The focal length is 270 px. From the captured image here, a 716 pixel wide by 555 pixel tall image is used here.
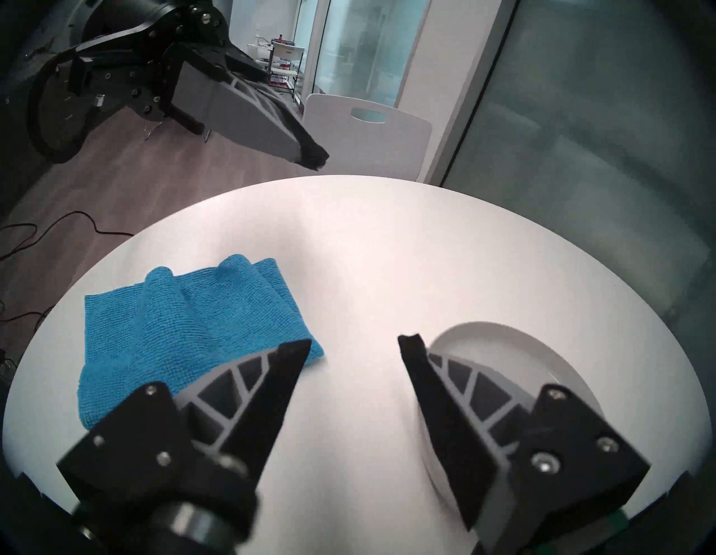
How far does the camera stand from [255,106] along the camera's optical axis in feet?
0.418

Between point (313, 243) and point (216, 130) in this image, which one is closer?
point (216, 130)

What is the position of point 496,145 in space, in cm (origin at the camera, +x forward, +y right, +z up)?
(91.3, 50.7, 44.6)

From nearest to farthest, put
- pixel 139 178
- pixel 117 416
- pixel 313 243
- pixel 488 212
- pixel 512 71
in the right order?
pixel 117 416 < pixel 313 243 < pixel 488 212 < pixel 512 71 < pixel 139 178

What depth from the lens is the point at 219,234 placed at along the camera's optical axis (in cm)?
28.0

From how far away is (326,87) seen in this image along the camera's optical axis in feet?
9.710

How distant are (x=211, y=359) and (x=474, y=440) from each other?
5.94 inches

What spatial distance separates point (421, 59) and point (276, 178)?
135.7 centimetres

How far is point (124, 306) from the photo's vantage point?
0.602ft

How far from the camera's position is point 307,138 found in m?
0.148

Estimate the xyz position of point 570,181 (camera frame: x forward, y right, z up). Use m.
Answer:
(0.690, 0.615, 0.251)

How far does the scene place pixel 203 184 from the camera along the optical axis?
178.2cm

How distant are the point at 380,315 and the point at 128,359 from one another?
19.5 cm

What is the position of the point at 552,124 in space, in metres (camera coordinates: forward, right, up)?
(0.713, 0.594, 0.436)

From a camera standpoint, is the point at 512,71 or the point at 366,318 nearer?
the point at 366,318

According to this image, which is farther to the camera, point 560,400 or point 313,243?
point 313,243

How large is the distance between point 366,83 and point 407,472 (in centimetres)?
239.1

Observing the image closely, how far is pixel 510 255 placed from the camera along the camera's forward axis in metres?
0.407

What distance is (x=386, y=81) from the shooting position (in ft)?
5.564

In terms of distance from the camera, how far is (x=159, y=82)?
0.124m

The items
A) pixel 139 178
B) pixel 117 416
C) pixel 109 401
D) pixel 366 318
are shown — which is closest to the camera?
pixel 117 416

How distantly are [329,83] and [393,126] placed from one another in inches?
101.46

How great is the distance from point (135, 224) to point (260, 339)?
164.6cm
